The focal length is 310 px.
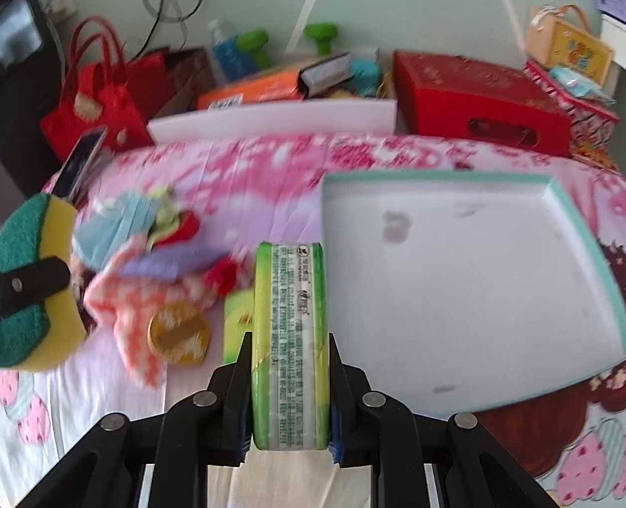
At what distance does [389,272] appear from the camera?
258mm

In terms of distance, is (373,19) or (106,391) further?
(373,19)

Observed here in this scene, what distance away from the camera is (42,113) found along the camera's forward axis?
1.461 ft

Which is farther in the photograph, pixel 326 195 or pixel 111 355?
pixel 326 195

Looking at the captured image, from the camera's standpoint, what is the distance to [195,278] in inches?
9.08

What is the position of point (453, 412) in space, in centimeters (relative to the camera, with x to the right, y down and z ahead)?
(10.3, 11.1, 18.1)

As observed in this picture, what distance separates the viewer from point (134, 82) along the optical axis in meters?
0.39

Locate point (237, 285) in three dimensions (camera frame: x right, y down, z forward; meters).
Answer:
(-0.060, 0.025, 0.236)

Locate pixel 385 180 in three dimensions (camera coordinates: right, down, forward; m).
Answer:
(0.077, -0.076, 0.306)

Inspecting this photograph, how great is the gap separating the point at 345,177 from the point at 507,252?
7.14 inches

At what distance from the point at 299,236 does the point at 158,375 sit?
0.588 ft

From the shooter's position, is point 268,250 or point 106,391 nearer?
point 268,250

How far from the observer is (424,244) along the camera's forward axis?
0.27 metres

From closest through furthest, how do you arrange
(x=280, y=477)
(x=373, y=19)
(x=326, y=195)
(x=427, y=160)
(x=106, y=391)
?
(x=280, y=477)
(x=106, y=391)
(x=326, y=195)
(x=427, y=160)
(x=373, y=19)

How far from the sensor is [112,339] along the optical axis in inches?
9.15

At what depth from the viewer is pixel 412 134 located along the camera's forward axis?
1.525ft

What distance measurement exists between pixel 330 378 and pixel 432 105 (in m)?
0.47

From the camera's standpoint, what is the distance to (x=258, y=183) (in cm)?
34.8

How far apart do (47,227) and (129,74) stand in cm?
48.7

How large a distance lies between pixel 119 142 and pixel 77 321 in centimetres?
51.2

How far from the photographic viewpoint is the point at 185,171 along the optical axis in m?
0.38

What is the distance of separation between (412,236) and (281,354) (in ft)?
0.73

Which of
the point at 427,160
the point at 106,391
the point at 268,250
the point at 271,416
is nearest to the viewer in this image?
the point at 271,416
